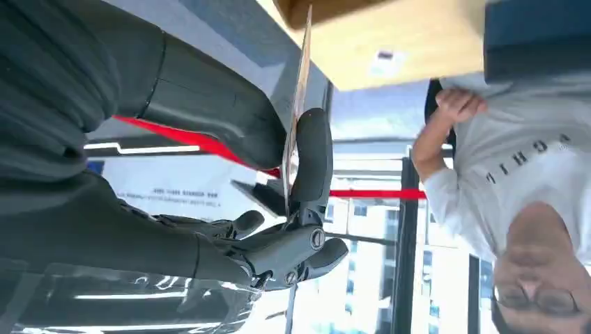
pixel (306, 309) depth - 3.7 m
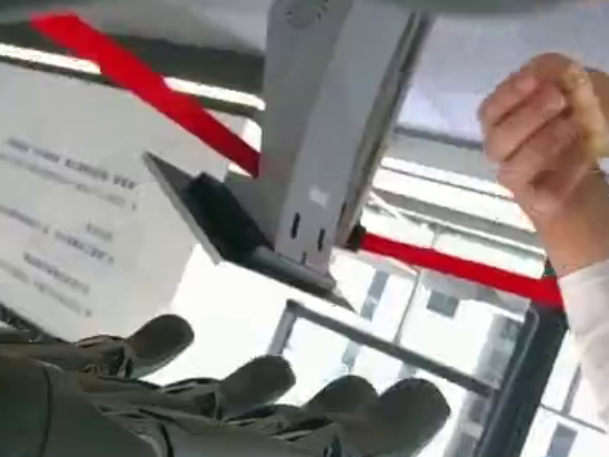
pixel (40, 118) depth - 3.9 m
